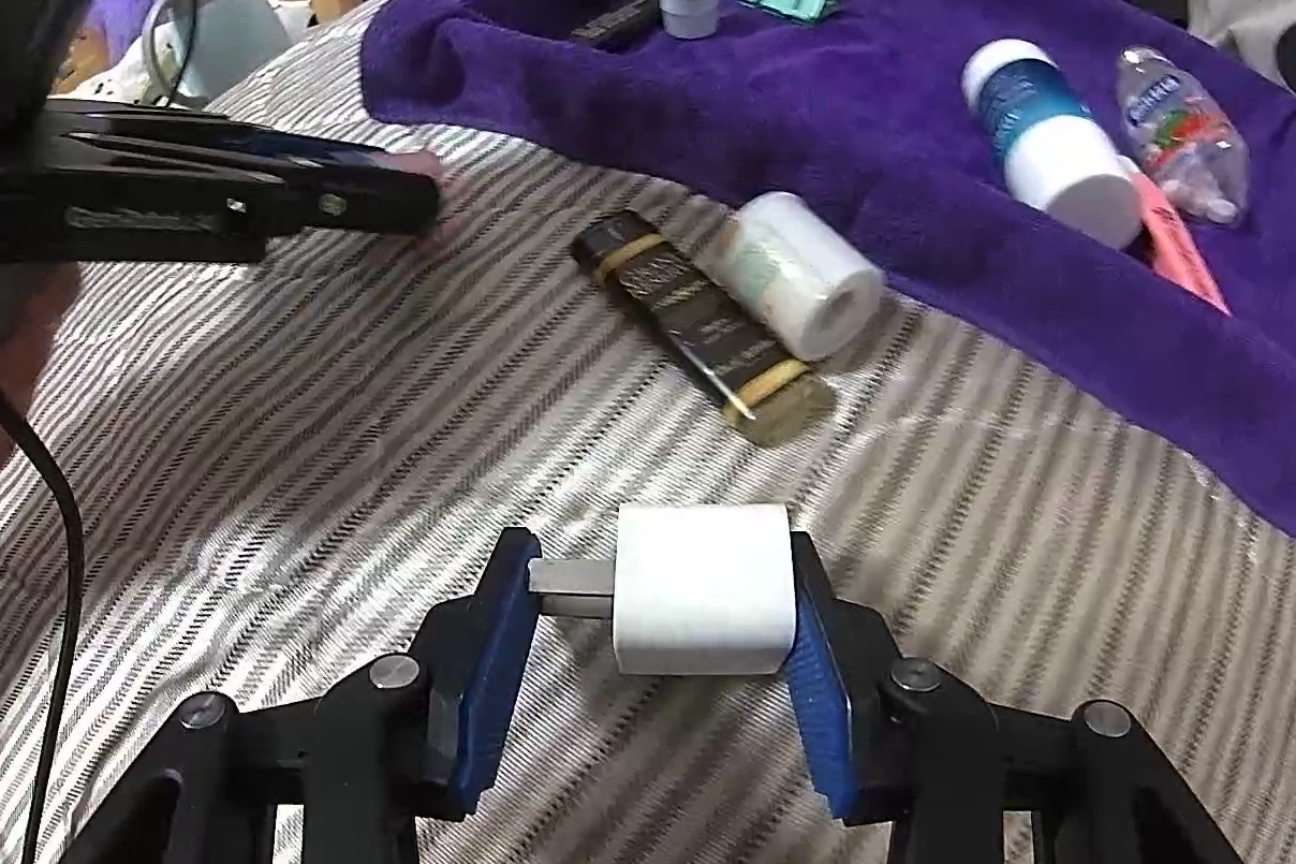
### would the white roll be more than 5.8 cm across
no

### real length of the white roll (cm)?
I'd guess 4.0 cm.

### I need the width of the dark brown tube. Measure in cm.
Close to 2.2 cm.

### Does the white charger plug or the white roll sit farther from the camera?
It would be the white roll.

